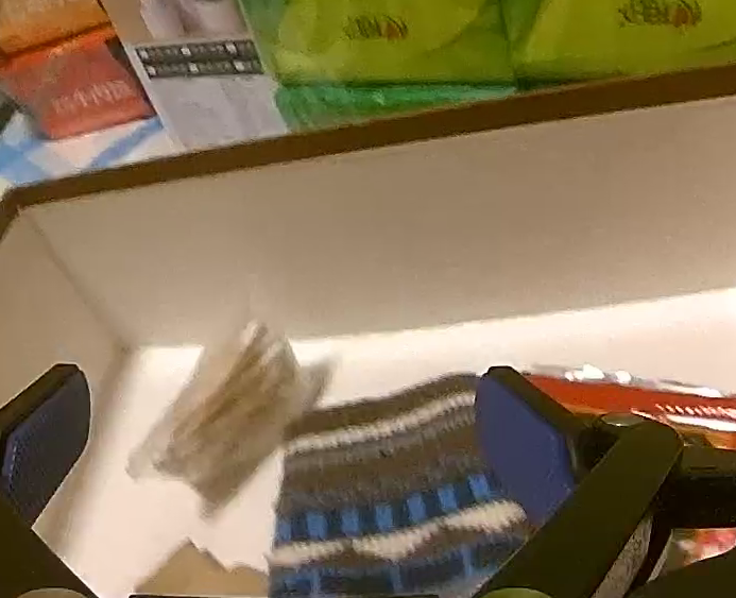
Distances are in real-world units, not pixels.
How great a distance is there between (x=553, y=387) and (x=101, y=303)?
222mm

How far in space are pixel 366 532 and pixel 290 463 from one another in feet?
0.168

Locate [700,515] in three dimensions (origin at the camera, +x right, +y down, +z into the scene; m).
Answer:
(0.041, 0.027, 0.090)

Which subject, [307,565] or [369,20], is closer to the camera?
[307,565]

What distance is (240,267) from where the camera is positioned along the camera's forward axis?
0.351 m

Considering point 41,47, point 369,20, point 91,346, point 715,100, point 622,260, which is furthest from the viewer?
point 41,47

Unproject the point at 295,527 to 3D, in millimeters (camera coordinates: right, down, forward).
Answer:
(-25, 86, 290)

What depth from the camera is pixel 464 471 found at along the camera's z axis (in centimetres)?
28.8

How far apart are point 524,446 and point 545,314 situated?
245 mm

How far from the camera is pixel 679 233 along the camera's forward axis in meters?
0.307

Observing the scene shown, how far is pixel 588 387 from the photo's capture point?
31.8 centimetres

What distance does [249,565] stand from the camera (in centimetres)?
30.9

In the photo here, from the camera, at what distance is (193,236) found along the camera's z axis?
0.340 meters

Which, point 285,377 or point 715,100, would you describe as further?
point 285,377

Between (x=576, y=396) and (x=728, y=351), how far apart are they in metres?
0.068

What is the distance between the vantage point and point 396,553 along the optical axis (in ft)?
0.886

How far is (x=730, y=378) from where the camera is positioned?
0.989 ft

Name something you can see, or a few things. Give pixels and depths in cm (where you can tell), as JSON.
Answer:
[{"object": "red packet", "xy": [657, 400]}, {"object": "open box", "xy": [498, 199], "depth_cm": 30.6}]
